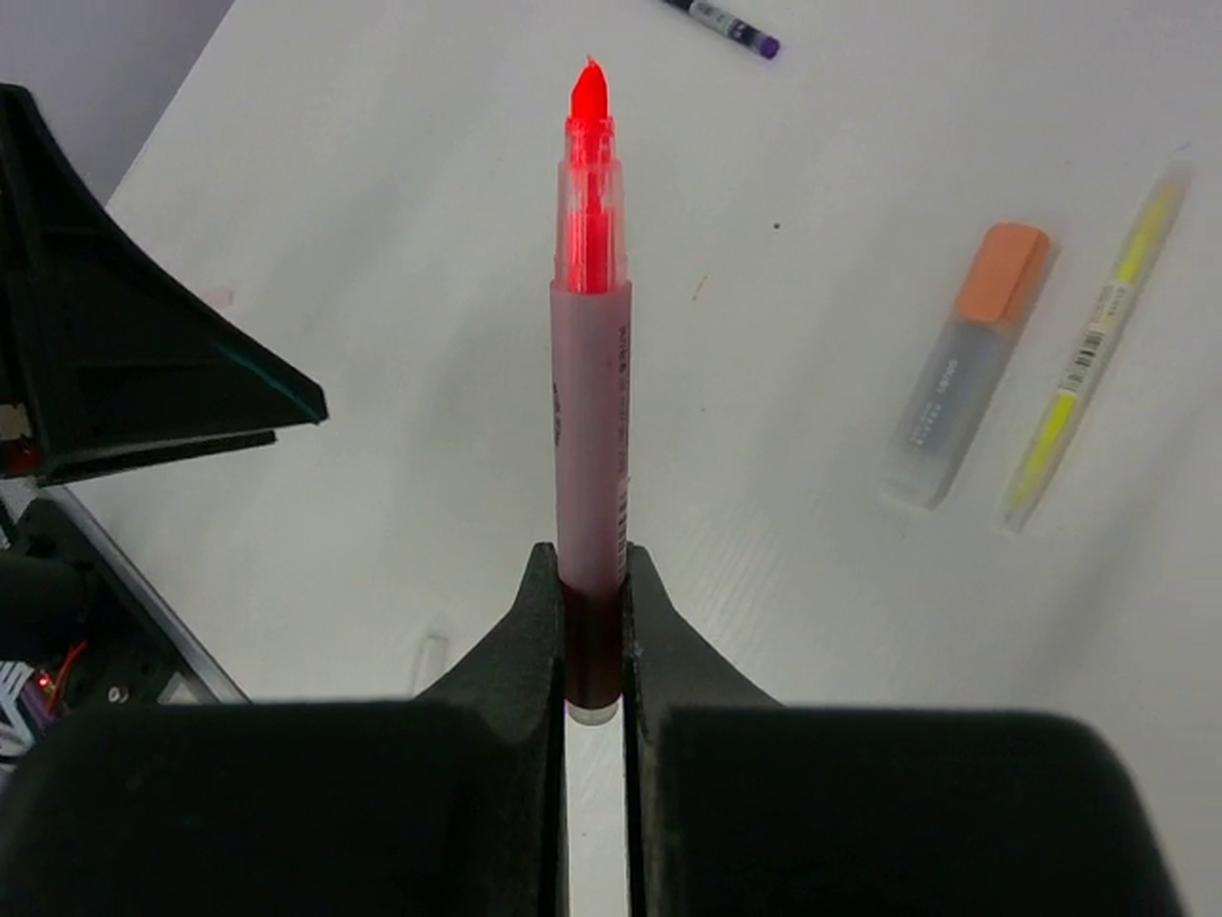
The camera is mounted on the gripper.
- From which side should air be blown at the pale yellow pen near (1095, 344) to move it toward the photo's middle, left or right?
= right
- Dragging both straight at the camera, does the red-pink pen near (590, 383) reach it before the pale yellow pen near (1095, 344)?
= yes
- Which should a helper touch first if told to work through the objects from right to left in this photo, the red-pink pen near (590, 383) or the stubby pen cap near (1003, 274)?
= the stubby pen cap
- If the arm must stay on the far side of the stubby pen cap near (1003, 274) from the red-pink pen near (590, 383), which side of the stubby pen cap near (1003, 274) should it be on, right or left?
= right
